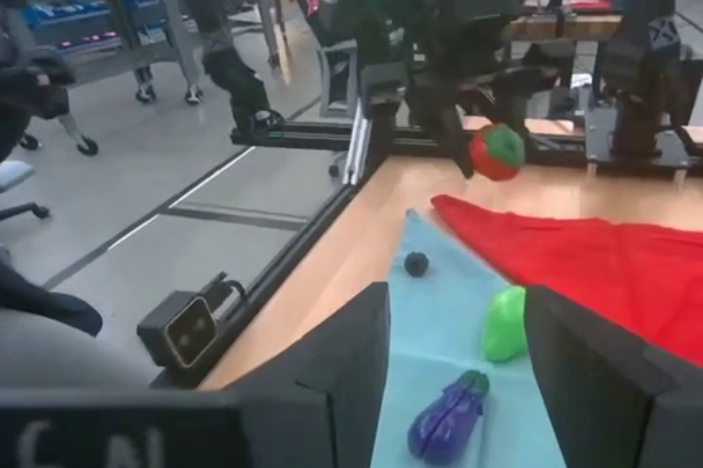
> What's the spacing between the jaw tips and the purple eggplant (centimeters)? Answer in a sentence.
The gap between the jaw tips and the purple eggplant is about 18.0 cm.
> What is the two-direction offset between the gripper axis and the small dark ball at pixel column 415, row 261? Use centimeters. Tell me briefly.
The gripper should go 0.9 cm left and 11.5 cm down.
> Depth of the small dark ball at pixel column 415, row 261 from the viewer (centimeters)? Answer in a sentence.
The distance from the camera to the small dark ball at pixel column 415, row 261 is 43.2 cm.
